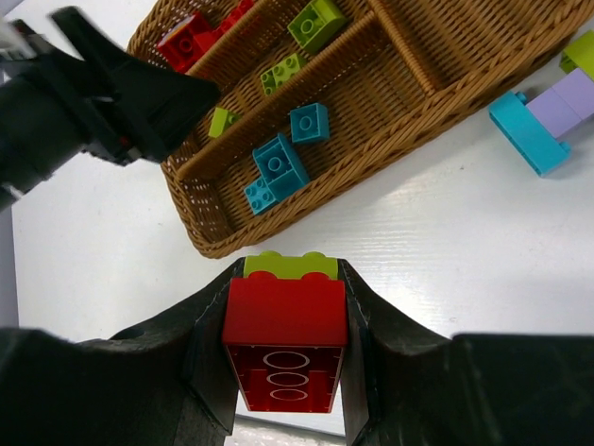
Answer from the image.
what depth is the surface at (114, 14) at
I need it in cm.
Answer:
55.3 cm
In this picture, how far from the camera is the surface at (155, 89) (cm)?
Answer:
24.5 cm
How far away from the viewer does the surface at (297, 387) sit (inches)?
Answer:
5.1 in
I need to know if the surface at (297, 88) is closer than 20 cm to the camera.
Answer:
No
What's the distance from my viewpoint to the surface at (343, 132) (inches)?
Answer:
14.2 in
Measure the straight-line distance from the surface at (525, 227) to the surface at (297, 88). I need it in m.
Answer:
0.227 m
